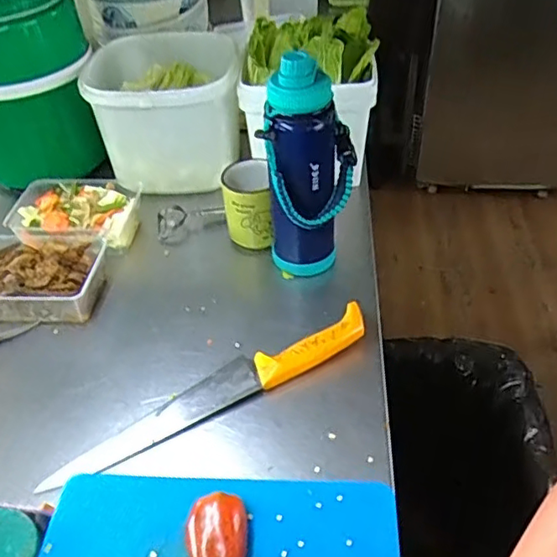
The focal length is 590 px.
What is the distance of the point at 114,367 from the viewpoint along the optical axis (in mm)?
659

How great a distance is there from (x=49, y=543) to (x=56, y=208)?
1.471ft

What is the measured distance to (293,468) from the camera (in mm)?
561

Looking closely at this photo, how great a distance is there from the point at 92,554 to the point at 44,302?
313 millimetres

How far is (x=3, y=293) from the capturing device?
26.89 inches

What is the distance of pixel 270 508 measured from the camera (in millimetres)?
512

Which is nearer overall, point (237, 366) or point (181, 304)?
point (237, 366)

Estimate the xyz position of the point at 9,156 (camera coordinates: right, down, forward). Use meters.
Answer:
(-0.412, -0.187, 0.902)

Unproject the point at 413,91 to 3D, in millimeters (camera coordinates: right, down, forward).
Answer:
(478, -665, 2089)

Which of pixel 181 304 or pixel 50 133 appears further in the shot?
pixel 50 133

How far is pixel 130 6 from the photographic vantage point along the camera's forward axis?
36.09 inches

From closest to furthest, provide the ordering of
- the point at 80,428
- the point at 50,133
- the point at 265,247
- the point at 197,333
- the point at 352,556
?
the point at 352,556, the point at 80,428, the point at 197,333, the point at 265,247, the point at 50,133

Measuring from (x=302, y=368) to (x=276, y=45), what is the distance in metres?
0.453

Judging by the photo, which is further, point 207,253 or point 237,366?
point 207,253

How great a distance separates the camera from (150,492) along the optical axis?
52.9 cm

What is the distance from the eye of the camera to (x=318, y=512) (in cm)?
50.8

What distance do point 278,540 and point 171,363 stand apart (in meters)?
0.240

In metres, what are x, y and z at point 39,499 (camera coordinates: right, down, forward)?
(-0.221, 0.205, 0.545)

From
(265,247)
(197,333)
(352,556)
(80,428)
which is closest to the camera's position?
(352,556)

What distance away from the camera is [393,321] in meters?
1.868

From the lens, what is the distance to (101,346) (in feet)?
2.257

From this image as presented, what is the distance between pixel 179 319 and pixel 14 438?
0.218 metres

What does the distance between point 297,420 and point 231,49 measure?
0.587 m
